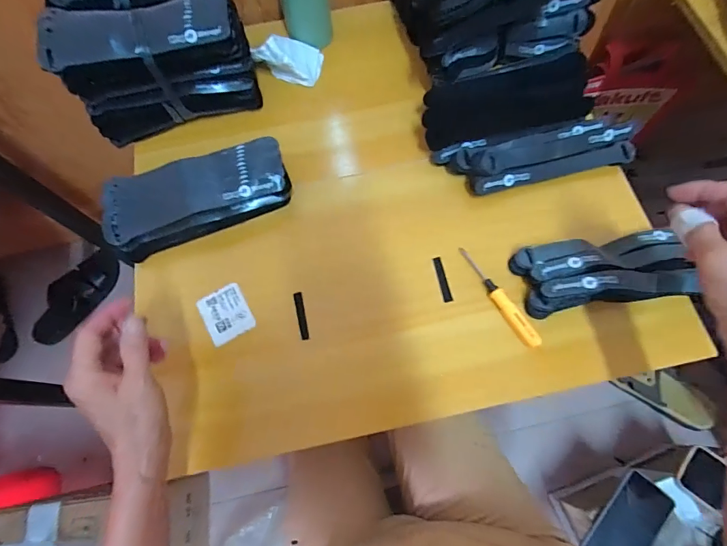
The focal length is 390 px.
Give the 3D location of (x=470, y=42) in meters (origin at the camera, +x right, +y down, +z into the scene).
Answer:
(0.128, -0.276, 0.469)

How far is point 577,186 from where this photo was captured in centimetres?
46.6

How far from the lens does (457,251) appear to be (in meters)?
0.451

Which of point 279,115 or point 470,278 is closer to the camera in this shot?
point 470,278

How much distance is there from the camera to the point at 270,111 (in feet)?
1.782

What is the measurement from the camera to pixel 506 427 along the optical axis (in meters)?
0.900

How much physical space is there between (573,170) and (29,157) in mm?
995

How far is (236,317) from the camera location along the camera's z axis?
0.433m

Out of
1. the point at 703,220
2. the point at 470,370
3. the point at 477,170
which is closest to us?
the point at 703,220

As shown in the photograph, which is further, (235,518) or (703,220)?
(235,518)

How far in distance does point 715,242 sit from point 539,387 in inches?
7.53

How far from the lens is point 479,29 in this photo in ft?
1.496

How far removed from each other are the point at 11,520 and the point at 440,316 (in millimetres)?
705

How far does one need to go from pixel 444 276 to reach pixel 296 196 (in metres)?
0.204

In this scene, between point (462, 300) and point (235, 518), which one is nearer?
point (462, 300)

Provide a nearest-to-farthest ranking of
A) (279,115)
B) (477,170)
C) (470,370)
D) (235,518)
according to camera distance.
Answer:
(470,370) → (477,170) → (279,115) → (235,518)

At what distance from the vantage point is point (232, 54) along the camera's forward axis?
0.458m

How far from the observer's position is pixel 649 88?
2.724 ft

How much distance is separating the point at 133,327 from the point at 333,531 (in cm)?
32.0

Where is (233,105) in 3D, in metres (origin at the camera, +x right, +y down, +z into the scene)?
(-0.172, -0.222, 0.519)

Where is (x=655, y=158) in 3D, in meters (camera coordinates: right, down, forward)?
(0.703, -0.275, 0.941)

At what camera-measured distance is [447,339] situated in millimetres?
424

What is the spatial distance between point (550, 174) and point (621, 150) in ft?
0.290
